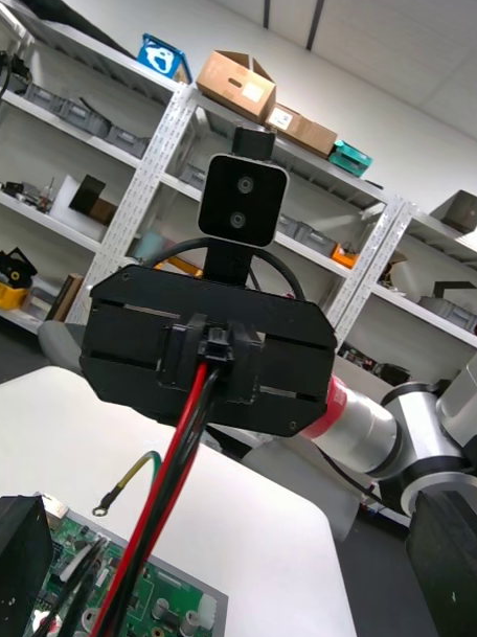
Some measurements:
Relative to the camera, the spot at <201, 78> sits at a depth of 2.192 m.
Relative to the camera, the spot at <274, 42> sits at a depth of 2.685 m.
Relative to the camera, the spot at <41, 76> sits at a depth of 2.786 m.
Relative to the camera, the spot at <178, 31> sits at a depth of 2.707 m.
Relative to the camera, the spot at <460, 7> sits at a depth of 1.926 m.
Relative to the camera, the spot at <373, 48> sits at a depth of 2.386 m.
